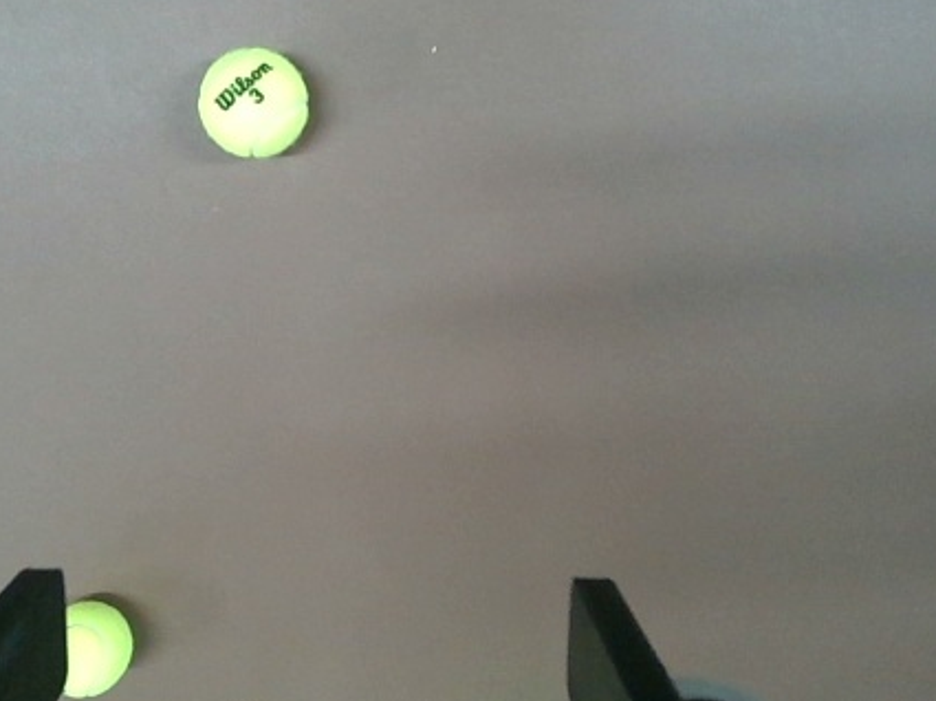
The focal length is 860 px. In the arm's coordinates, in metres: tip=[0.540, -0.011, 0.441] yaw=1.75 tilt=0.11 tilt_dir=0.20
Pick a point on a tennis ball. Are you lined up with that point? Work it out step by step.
Tennis ball: pixel (249, 93)
Going straight down, the gripper lands at: (356, 267)
Offset right in the image ≈ -0.060 m
Offset up in the image ≈ 0.118 m
Image right, in the arm's axes = (cos(yaw), sin(yaw)) = (cos(1.75), sin(1.75)) = (-0.178, 0.984)
Image up, in the arm's axes = (-sin(yaw), cos(yaw)) = (-0.984, -0.178)
Move = offset right × image right + offset up × image up = -0.060 × (-0.178, 0.984) + 0.118 × (-0.984, -0.178) = (-0.105, -0.080) m
New position = tip + move = (0.540, -0.011) + (-0.105, -0.080) = (0.435, -0.091) m
Length of the move = √((-0.105)² + (-0.080)²) = 0.132 m
Lined up (within 0.02 m)? 0.132 ≥ 0.02, so no
